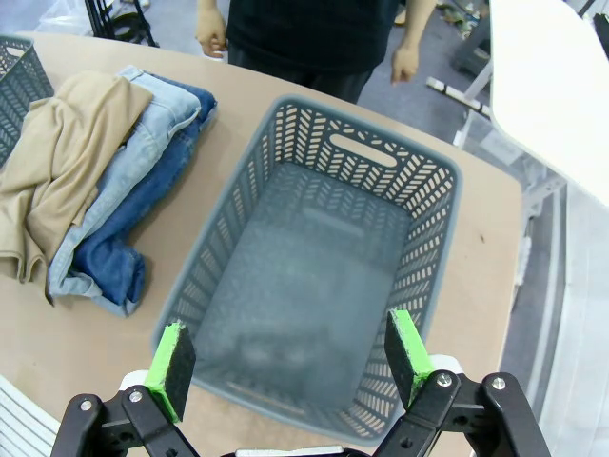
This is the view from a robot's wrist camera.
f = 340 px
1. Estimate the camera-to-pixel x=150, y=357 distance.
36.9 centimeters
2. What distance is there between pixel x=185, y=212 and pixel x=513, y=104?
65.9 centimeters
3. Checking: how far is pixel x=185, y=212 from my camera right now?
43.2 centimeters
